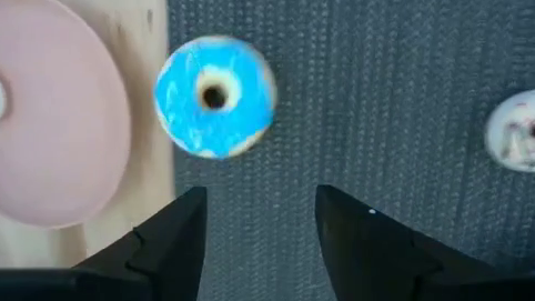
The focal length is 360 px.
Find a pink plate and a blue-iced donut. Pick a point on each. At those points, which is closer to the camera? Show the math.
Pink plate: at (40, 161), depth ≈ 31.6 cm
Blue-iced donut: at (214, 88), depth ≈ 23.4 cm
Depths: 23.4 < 31.6
Answer: blue-iced donut
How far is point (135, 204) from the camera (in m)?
0.307
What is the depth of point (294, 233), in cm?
27.6
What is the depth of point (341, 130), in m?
0.249
